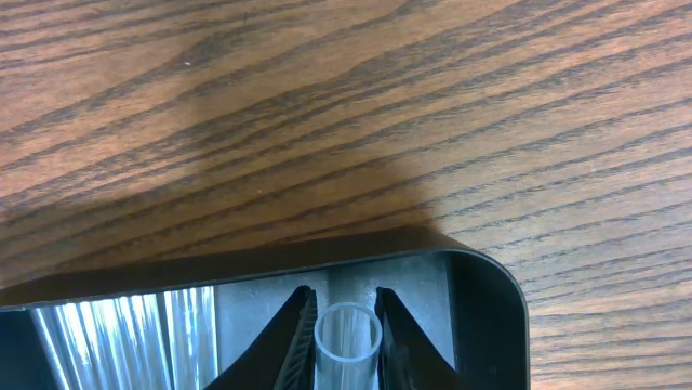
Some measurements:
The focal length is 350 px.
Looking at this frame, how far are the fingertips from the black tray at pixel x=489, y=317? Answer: Roughly 0.049 m.
